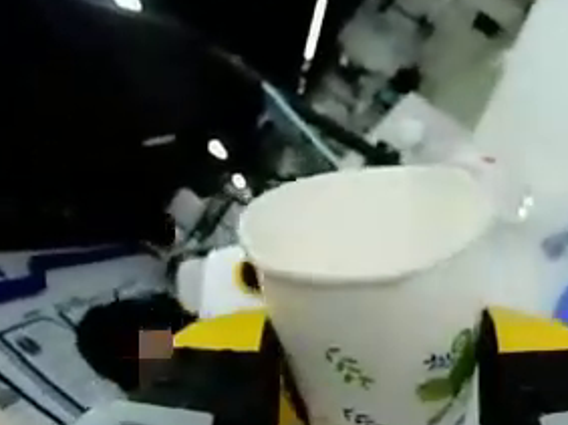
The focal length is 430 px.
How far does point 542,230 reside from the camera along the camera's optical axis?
0.388 meters

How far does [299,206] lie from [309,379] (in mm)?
42

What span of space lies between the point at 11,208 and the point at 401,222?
423.8cm

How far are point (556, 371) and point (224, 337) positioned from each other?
74 mm

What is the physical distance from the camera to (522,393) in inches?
2.71

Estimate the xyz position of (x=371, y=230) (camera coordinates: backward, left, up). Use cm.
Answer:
(-8.7, -1.8, -0.4)

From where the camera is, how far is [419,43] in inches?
169.50

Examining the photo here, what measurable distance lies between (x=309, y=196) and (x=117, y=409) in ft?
0.219

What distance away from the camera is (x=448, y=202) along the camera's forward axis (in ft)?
0.297

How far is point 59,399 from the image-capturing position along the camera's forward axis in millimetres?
2554

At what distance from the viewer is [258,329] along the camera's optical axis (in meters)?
0.103

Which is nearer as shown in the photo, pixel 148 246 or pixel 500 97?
pixel 500 97

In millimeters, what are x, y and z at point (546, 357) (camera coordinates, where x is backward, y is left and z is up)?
(-77, -54, -35)

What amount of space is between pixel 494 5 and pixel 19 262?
526.1 cm

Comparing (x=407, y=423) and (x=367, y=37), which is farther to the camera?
(x=367, y=37)

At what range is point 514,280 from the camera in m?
0.395

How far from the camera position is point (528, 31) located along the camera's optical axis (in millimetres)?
752

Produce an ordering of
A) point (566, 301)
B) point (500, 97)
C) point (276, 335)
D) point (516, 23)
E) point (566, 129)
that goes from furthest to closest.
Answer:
point (516, 23), point (500, 97), point (566, 129), point (566, 301), point (276, 335)

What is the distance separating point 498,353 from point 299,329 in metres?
0.044

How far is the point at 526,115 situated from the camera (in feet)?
1.876

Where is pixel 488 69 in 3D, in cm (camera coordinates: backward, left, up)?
(-356.9, -194.5, 133.4)

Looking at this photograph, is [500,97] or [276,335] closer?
[276,335]

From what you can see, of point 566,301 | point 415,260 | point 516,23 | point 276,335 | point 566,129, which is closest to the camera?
point 415,260
